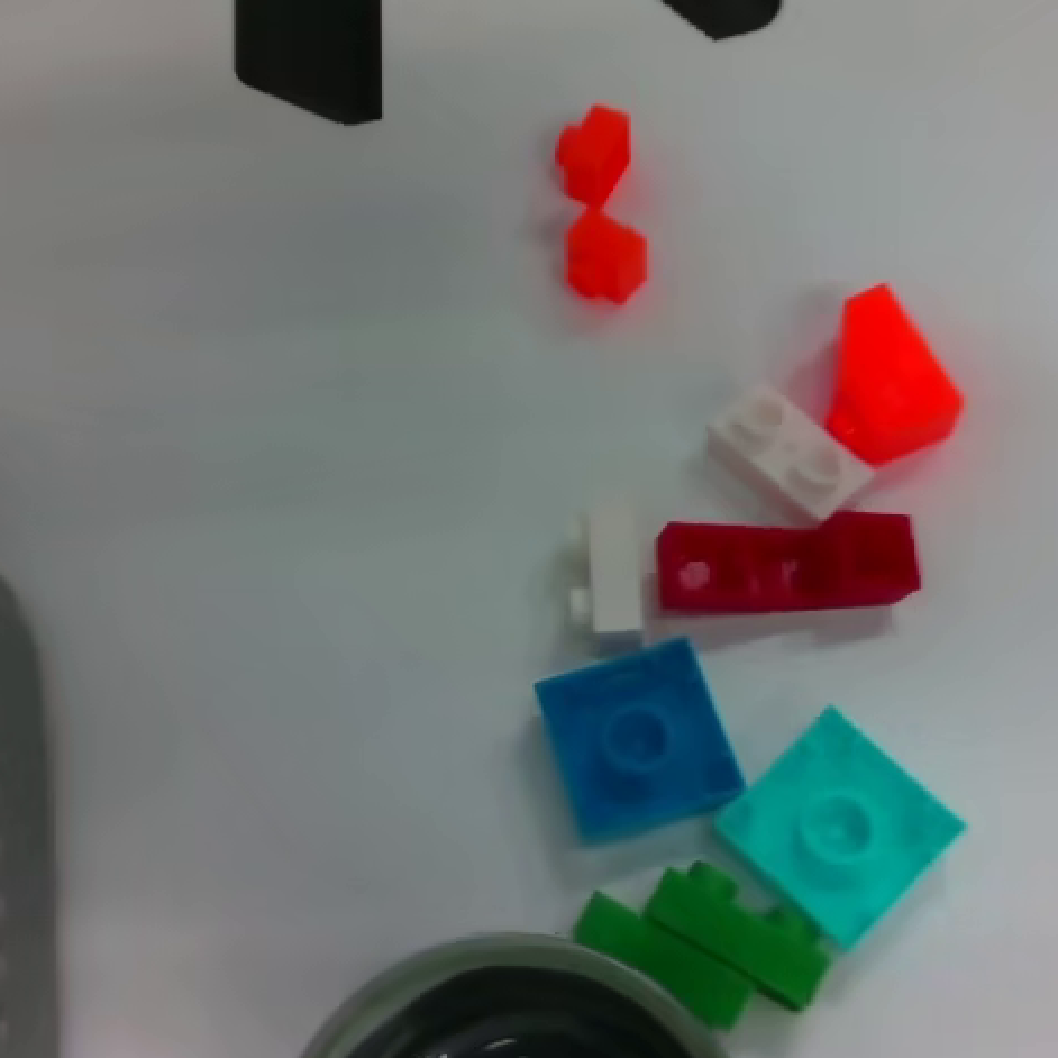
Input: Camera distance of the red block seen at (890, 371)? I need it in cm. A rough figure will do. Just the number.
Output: 28
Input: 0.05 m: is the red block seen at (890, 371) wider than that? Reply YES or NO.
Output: NO
